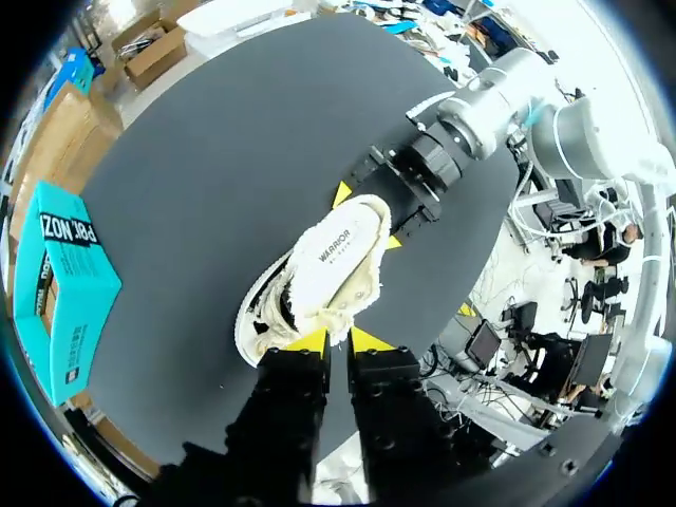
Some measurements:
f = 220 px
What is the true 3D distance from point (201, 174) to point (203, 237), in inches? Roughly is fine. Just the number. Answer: 4
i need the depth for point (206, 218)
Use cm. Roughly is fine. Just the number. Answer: 27
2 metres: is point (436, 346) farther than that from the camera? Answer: no
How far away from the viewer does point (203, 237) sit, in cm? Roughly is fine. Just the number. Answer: 27
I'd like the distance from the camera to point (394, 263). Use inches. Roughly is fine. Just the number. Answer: 13
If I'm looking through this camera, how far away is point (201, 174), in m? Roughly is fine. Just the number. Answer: 0.27
